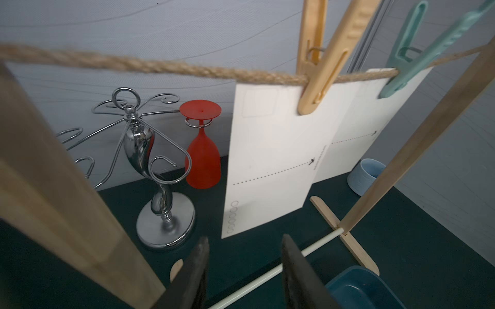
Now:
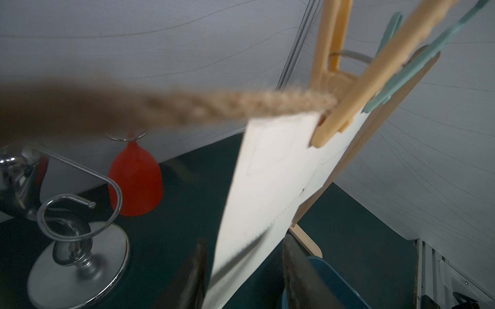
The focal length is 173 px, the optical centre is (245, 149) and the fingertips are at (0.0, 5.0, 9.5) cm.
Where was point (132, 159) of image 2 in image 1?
[201, 144]
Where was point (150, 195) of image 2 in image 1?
[210, 174]
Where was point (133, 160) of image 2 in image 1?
[202, 144]
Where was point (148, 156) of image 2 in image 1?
[212, 144]
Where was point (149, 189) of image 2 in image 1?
[210, 169]
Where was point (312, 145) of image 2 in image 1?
[299, 113]
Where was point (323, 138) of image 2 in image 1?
[303, 107]
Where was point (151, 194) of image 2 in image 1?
[211, 173]
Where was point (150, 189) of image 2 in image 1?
[211, 169]
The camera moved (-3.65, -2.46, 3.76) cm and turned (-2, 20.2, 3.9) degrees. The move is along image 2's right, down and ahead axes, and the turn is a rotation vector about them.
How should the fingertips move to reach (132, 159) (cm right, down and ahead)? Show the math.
Match in image 1: (201, 144)
Lens distortion: small, but non-square pixels can throw off triangulation
Depth ~ 25.7 cm
Right of the camera ~ -16.7 cm
Down from the camera ~ 1.3 cm
From the fingertips = (right, down, depth) - fingertips = (-16.7, 1.3, 25.7) - (0.0, 5.0, 9.5) = (-16.7, -3.7, 16.2) cm
Between the fingers? no
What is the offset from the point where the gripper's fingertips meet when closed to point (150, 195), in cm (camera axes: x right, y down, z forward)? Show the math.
Match in image 1: (210, 174)
Lens distortion: small
Corrected for the turn = (210, 174) rotated by (2, -20.2, -3.9) degrees = (141, 176)
Shift in y = 176 - 195 = -19 px
Pixels from centre = 176 - 149 = 27 px
Depth = (focal length * move down - pixels from centre * move ahead) / shift = (173 * (-2.46) - 27 * 3.76) / (-19) = (-425.58 - 101.52) / (-19) = -527.1 / (-19) = 27.7 cm
Right of the camera ~ -15.2 cm
Down from the camera ~ 6.9 cm
From the fingertips = (right, down, depth) - fingertips = (-15.2, 6.9, 27.7) - (0.0, 5.0, 9.5) = (-15.2, 1.9, 18.2) cm
Between the fingers? no
